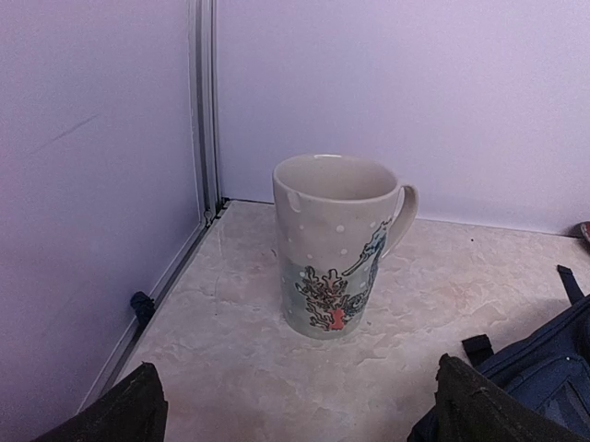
The alignment correction needed for the bag seen at (x=544, y=370) in the end effector's frame is 16 cm to the right and 7 cm down.
From the viewpoint of this photo, the bag seen at (x=544, y=370) is 15 cm away.
